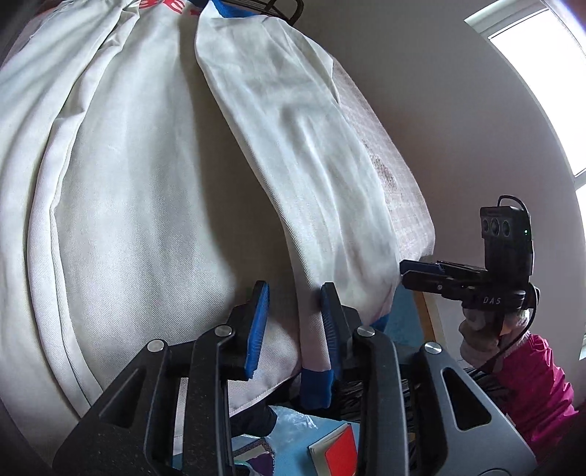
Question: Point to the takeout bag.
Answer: Takeout bag not visible

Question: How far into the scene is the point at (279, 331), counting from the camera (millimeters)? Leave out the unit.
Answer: 124

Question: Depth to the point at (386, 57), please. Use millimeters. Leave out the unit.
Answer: 854

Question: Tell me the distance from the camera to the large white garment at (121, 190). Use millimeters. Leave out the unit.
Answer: 97

